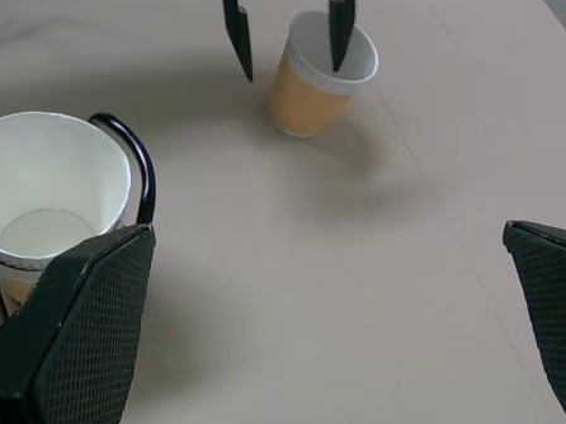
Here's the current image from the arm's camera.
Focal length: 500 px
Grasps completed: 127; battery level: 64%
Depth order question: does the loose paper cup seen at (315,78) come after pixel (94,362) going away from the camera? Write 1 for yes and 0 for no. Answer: 1
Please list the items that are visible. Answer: Cups, dark gripper fingers, narrow dark tips, pale surface
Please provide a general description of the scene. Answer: The photograph shows a pale, plain surface with a white and orange-brown cup standing towards the top and a second, white cup with a curved black part at the left. Dark, textured gripper fingers appear at the left and right edges, and two narrow dark tips extend in from the top.
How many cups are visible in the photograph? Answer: There are two cups visible.
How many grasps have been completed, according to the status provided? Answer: According to the status, 127 grasps have been completed.
